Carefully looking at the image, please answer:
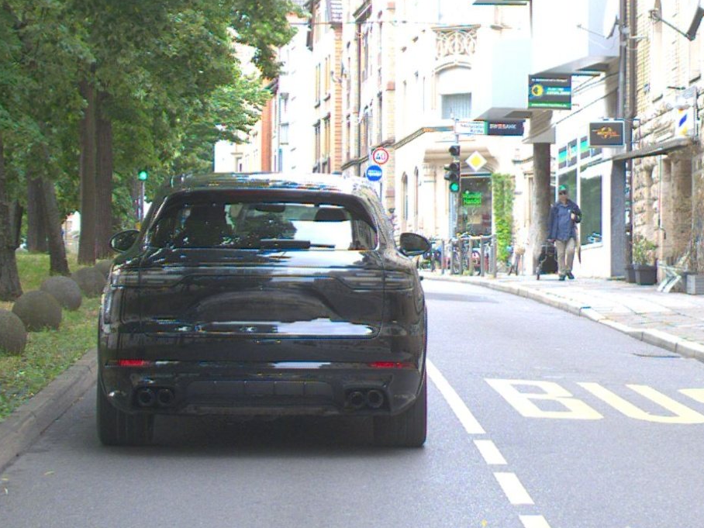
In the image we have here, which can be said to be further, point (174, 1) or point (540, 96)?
point (540, 96)

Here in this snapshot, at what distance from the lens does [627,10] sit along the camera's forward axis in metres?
50.2

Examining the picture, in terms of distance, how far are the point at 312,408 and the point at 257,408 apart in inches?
12.5

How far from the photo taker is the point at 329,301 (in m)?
14.8

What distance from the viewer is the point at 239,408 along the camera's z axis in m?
14.9

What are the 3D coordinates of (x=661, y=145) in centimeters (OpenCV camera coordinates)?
(582, -222, 4979)

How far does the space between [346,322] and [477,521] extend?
7.80 ft

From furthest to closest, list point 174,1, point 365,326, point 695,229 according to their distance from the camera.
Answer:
point 695,229, point 174,1, point 365,326

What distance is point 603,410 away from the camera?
64.0 ft

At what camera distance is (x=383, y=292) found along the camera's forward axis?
1489cm

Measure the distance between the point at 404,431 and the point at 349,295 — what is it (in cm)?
101

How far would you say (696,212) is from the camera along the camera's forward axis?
47.0m

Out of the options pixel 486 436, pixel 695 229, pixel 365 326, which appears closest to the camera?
pixel 365 326

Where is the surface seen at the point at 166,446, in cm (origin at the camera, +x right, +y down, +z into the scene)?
(-108, 106, 1557)

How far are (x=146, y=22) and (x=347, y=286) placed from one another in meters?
19.1

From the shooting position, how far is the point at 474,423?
713 inches

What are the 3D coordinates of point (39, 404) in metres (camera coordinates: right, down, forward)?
(-2.01, 0.90, 17.26)

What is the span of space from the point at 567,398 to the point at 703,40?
25.6m

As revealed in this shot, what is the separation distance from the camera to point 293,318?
48.5ft

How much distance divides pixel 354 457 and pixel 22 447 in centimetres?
197

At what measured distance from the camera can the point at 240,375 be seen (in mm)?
14820

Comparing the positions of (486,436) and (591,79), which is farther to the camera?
(591,79)

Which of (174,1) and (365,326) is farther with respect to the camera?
(174,1)
